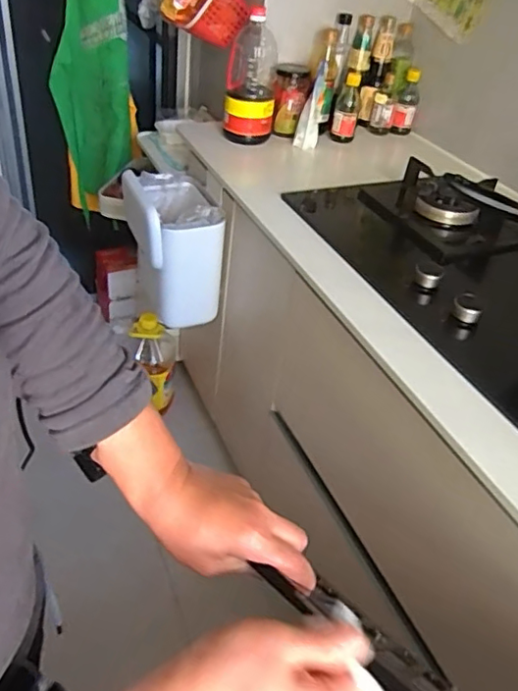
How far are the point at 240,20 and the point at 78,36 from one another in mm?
522

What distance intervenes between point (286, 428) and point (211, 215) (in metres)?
0.477

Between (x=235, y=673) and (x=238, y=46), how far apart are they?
49.99 inches

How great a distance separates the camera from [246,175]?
1.440m

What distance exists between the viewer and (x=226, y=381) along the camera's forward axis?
52.94 inches

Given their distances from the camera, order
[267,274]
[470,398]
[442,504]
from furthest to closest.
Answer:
[267,274] → [442,504] → [470,398]

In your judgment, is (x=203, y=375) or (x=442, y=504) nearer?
(x=442, y=504)

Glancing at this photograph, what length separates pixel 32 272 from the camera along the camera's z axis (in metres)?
0.365

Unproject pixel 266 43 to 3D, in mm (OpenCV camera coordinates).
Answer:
(16, -665, 1244)

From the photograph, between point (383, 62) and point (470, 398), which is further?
point (383, 62)

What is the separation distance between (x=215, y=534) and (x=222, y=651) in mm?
78

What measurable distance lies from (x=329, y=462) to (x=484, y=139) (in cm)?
85.2

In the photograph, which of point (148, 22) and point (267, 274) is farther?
point (148, 22)

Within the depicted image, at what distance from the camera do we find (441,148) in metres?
1.464

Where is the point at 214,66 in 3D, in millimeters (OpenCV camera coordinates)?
(-126, -786, 1585)

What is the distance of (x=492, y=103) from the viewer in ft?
4.361

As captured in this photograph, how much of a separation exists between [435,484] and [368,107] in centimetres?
103.1

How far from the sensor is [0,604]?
33.3cm

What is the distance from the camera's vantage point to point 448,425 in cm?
71.2

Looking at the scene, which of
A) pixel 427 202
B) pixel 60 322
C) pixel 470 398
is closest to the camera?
pixel 60 322

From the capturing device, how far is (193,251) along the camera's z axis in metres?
1.250

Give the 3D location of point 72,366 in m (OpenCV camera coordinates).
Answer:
(-0.127, 0.014, 0.389)

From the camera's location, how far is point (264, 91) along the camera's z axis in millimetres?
1321
